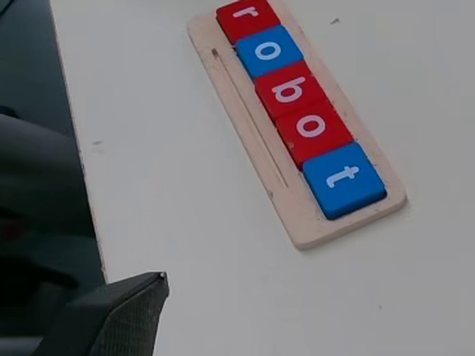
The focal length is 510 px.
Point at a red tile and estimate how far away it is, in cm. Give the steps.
Location: (249, 14)
Edges: (221, 28), (270, 7)
Size in pixels = √((270 − 221)² + (28 − 7)²) = 53 px
Actual size ≈ 3.4 cm
Distance from the camera = focal length × actual size / size in pixels = 510 × 3.4 / 53 = 32.7 cm
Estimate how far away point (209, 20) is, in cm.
32.2
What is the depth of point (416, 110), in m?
0.28
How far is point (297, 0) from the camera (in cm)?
32.8
